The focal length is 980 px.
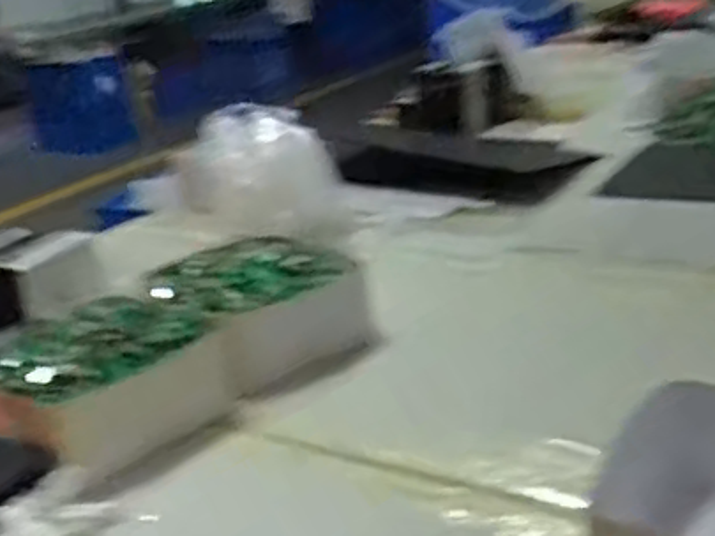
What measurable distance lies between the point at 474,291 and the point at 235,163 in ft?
1.32

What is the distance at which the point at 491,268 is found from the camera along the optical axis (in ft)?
4.07

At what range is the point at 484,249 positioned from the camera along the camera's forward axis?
4.095ft

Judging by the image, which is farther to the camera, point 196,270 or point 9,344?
point 196,270

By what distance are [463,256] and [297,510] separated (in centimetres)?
52.1

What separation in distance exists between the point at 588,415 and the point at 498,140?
106.0cm

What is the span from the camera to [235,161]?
1.42m

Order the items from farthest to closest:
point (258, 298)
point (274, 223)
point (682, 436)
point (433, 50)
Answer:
1. point (433, 50)
2. point (274, 223)
3. point (258, 298)
4. point (682, 436)

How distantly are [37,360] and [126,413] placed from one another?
105 mm

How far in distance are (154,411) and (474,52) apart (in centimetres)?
128.1

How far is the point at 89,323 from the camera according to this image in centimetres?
100.0

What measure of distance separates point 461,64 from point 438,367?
1035 millimetres

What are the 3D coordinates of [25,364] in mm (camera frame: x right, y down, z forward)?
(-319, 92, 932)

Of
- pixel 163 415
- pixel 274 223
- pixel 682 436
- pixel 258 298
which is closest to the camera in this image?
pixel 682 436

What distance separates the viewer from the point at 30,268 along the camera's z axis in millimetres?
1037

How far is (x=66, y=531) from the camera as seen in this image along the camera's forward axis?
30.69 inches

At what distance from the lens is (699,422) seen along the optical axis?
0.80 metres

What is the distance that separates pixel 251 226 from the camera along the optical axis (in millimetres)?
1462

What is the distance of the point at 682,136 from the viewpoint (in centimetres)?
211.9

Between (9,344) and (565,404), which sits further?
(565,404)

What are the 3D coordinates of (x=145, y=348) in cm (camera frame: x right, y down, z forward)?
(-20.7, 7.9, 95.6)

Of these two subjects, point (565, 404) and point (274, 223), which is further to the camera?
point (274, 223)

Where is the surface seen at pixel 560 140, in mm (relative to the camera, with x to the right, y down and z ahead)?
(388, -245, 1904)
